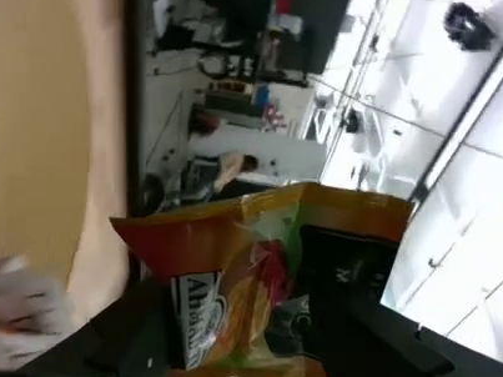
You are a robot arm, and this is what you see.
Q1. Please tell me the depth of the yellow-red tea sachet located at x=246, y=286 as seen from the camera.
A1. 99 mm

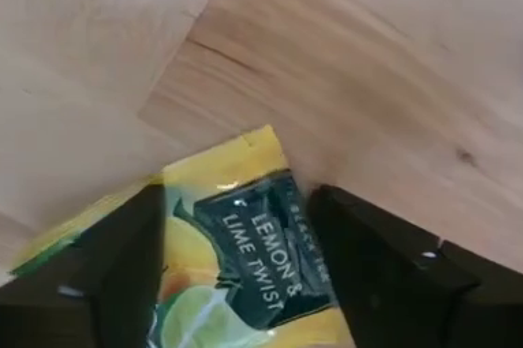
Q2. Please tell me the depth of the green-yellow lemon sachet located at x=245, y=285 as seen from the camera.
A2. 113 mm

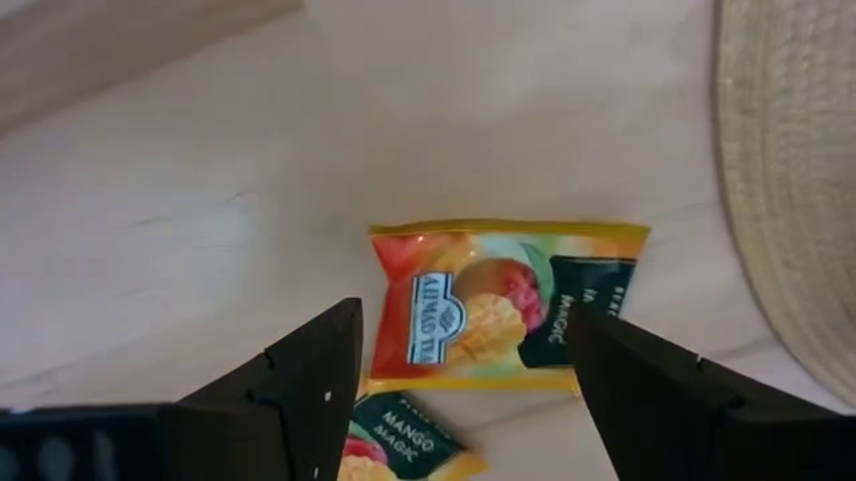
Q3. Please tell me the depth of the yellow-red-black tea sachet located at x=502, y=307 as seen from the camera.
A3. 138 mm

